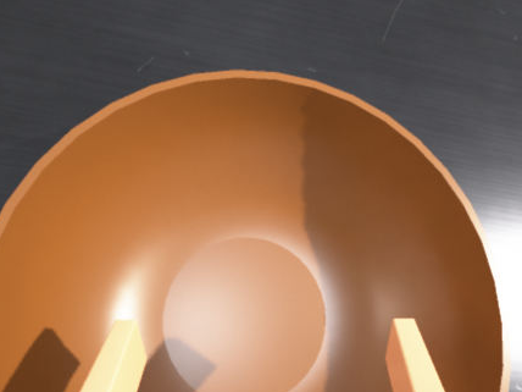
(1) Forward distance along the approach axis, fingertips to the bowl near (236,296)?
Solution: 1.9 in.
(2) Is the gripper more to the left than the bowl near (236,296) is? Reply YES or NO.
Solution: NO.
